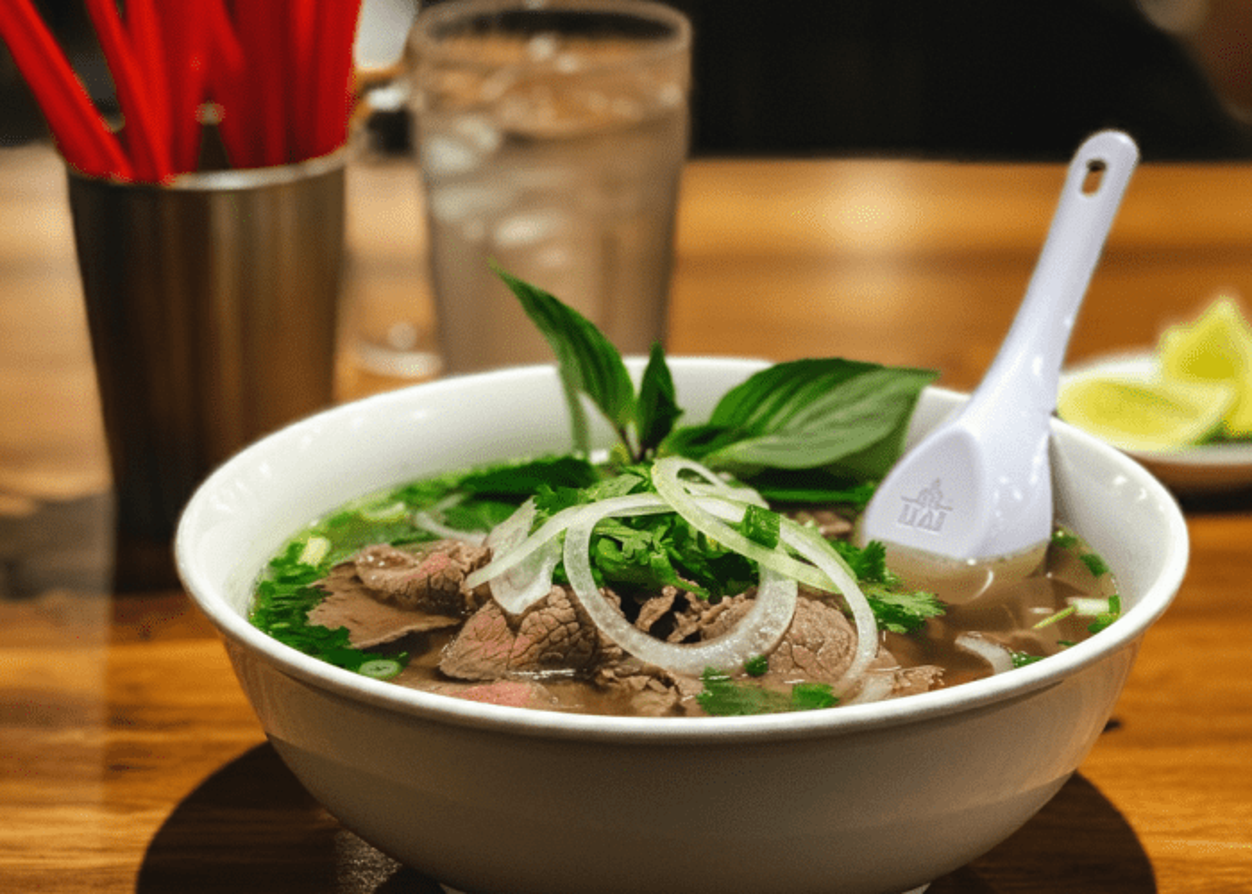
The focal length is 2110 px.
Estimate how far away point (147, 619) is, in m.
0.56
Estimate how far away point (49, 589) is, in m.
0.57
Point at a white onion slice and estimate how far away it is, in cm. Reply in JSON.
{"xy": [671, 653], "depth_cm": 42.9}
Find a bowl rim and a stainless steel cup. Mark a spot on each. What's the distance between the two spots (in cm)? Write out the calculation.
Bowl rim: pixel (668, 728), depth: about 37.0 cm
Stainless steel cup: pixel (204, 328), depth: about 58.4 cm
Gap in the image plane: about 14.9 cm
Depth gap = 58.4 - 37.0 = 21.4 cm
Distance = sqrt(gap in the image plane^2 + depth gap^2) = sqrt(14.9^2 + 21.4^2) = 26.1 cm
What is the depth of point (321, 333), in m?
0.61
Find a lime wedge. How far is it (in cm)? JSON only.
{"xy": [1145, 410], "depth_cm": 66.2}
